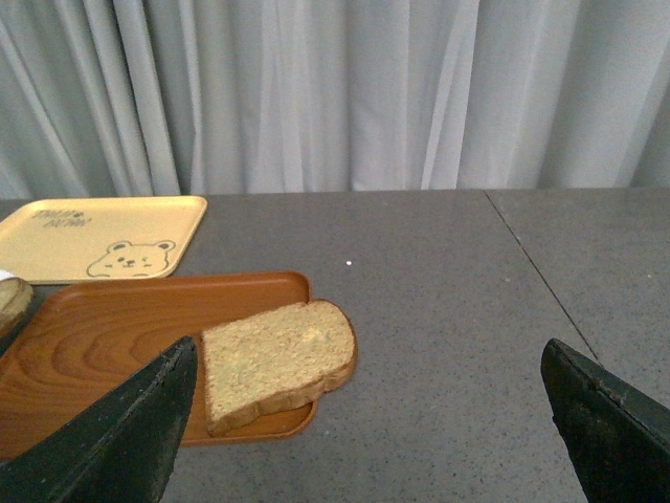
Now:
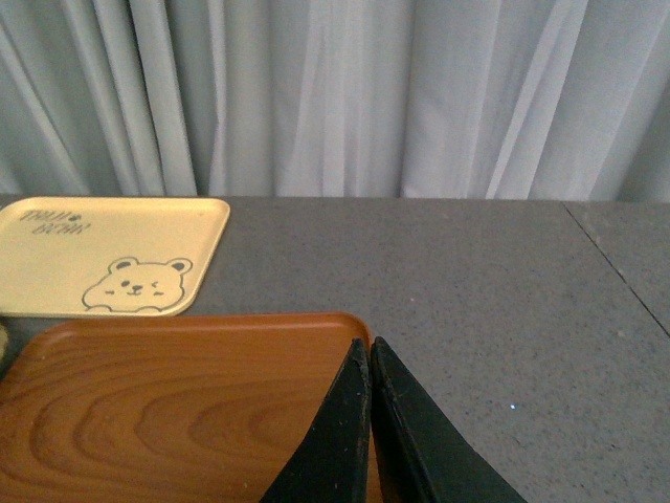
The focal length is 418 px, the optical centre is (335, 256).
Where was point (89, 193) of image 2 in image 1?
[89, 195]
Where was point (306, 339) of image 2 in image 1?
[262, 291]
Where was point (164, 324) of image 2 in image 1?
[152, 284]
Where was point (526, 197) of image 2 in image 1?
[454, 187]
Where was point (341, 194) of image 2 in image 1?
[301, 190]
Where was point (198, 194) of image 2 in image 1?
[181, 193]
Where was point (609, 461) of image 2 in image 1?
[477, 358]
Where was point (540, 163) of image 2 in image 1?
[462, 158]
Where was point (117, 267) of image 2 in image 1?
[114, 248]
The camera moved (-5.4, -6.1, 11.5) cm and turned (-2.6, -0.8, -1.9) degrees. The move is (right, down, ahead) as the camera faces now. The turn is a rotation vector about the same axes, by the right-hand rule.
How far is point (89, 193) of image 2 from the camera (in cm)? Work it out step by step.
Same point in image 1: (89, 195)
Lens distortion: small
With the camera's turn undone = (89, 195) rotated by (2.6, 0.8, 1.9) degrees = (97, 168)
Disparity in y = 168 - 193 = -25 px
Pixels from centre = 168 - 256 = -88 px
Depth = (focal length · move down - pixels from centre · move ahead) / disparity = (418 · (-6.1) - (-88) · 11.5) / (-25) = (-2549.8 - (-1012)) / (-25) = -1537.8 / (-25) = 61.5 cm
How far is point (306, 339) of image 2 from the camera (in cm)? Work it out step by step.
Same point in image 1: (262, 291)
Lens distortion: small
With the camera's turn undone = (262, 291) rotated by (2.6, 0.8, 1.9) degrees = (267, 270)
Disparity in y = 270 - 339 = -69 px
Pixels from centre = 270 - 256 = 14 px
Depth = (focal length · move down - pixels from centre · move ahead) / disparity = (418 · (-6.1) - 14 · 11.5) / (-69) = (-2549.8 - 161) / (-69) = -2710.8 / (-69) = 39.3 cm
